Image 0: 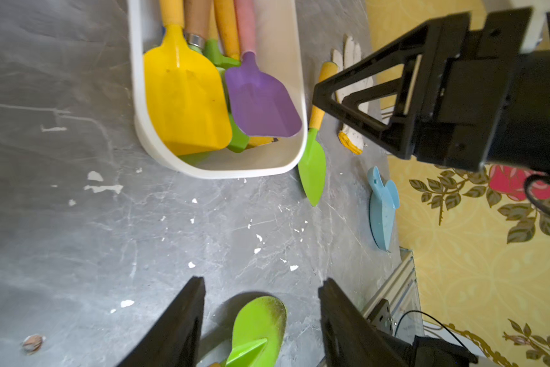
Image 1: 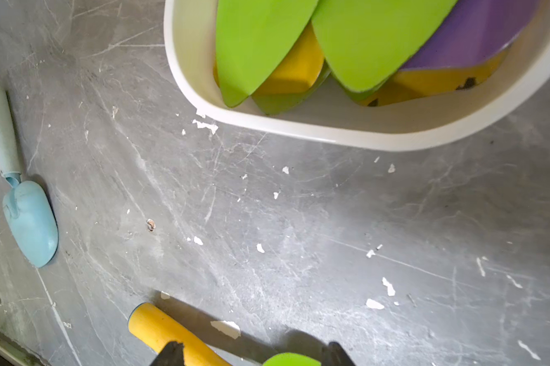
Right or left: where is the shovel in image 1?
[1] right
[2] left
[2]
